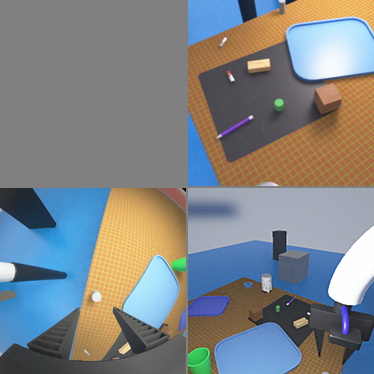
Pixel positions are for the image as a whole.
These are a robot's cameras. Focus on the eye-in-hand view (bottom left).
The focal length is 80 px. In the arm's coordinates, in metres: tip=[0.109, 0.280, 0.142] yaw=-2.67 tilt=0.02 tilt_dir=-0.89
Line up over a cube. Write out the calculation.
Cube: pixel (167, 330)
Going straight down, the gripper lands at: (94, 300)
Gap right in the image ~ 0.363 m
Gap up in the image ~ -0.189 m
Image right, in the arm's axes = (cos(yaw), sin(yaw)) = (cos(-2.67), sin(-2.67)) = (-0.891, -0.454)
Image up, in the arm's axes = (-sin(yaw), cos(yaw)) = (0.454, -0.891)
Move = gap right * image right + gap up * image up = 0.363 * (-0.891, -0.454) + (-0.189) * (0.454, -0.891) = (-0.409, 0.004) m
Goal = tip + move = (0.109, 0.280) + (-0.409, 0.004) = (-0.300, 0.284) m
Length of the move = sqrt((-0.409)**2 + 0.004**2) = 0.409 m
Lined up before moving (within 0.02 m)? 0.409 >= 0.02, so no
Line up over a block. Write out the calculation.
Block: pixel (125, 348)
Going straight down, the gripper lands at: (94, 300)
Gap right in the image ~ 0.133 m
Gap up in the image ~ -0.239 m
Image right, in the arm's axes = (cos(yaw), sin(yaw)) = (cos(-2.67), sin(-2.67)) = (-0.891, -0.454)
Image up, in the arm's axes = (-sin(yaw), cos(yaw)) = (0.454, -0.891)
Move = gap right * image right + gap up * image up = 0.133 * (-0.891, -0.454) + (-0.239) * (0.454, -0.891) = (-0.227, 0.153) m
Goal = tip + move = (0.109, 0.280) + (-0.227, 0.153) = (-0.118, 0.433) m
Length of the move = sqrt((-0.227)**2 + 0.153**2) = 0.274 m
Lined up before moving (within 0.02 m)? 0.274 >= 0.02, so no
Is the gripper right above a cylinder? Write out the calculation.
Cylinder: pixel (96, 295)
Going straight down, the gripper lands at: (94, 300)
Gap right in the image ~ 0.004 m
Gap up in the image ~ 0.012 m
Image right, in the arm's axes = (cos(yaw), sin(yaw)) = (cos(-2.67), sin(-2.67)) = (-0.891, -0.454)
Image up, in the arm's axes = (-sin(yaw), cos(yaw)) = (0.454, -0.891)
Move = gap right * image right + gap up * image up = 0.004 * (-0.891, -0.454) + 0.012 * (0.454, -0.891) = (0.002, -0.013) m
Goal = tip + move = (0.109, 0.280) + (0.002, -0.013) = (0.111, 0.267) m
Length of the move = sqrt(0.002**2 + (-0.013)**2) = 0.013 m
Lined up (within 0.02 m)? 0.013 < 0.02, so yes
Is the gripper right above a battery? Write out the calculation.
Battery: pixel (86, 352)
Going straight down, the gripper lands at: (94, 300)
Gap right in the image ~ -0.032 m
Gap up in the image ~ -0.250 m
Image right, in the arm's axes = (cos(yaw), sin(yaw)) = (cos(-2.67), sin(-2.67)) = (-0.891, -0.454)
Image up, in the arm's axes = (-sin(yaw), cos(yaw)) = (0.454, -0.891)
Move = gap right * image right + gap up * image up = -0.032 * (-0.891, -0.454) + (-0.250) * (0.454, -0.891) = (-0.085, 0.237) m
Goal = tip + move = (0.109, 0.280) + (-0.085, 0.237) = (0.024, 0.517) m
Length of the move = sqrt((-0.085)**2 + 0.237**2) = 0.252 m
Lined up (within 0.02 m)? 0.252 >= 0.02, so no
